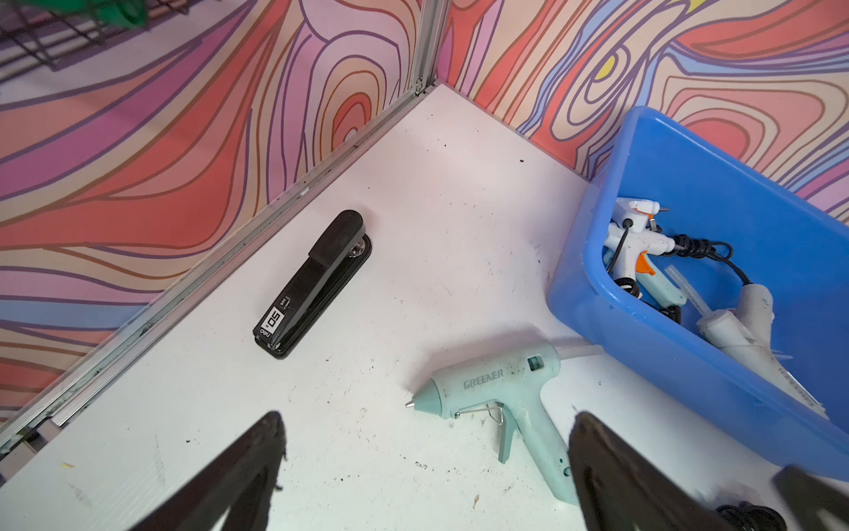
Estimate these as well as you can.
Is there a glue stick in view? Yes or no?
=> Yes.
From the jaws, how far left or right is the black stapler @ (316,284)? I need it in cm. Round it. Say it as you would aloud.
=> Ten centimetres left.
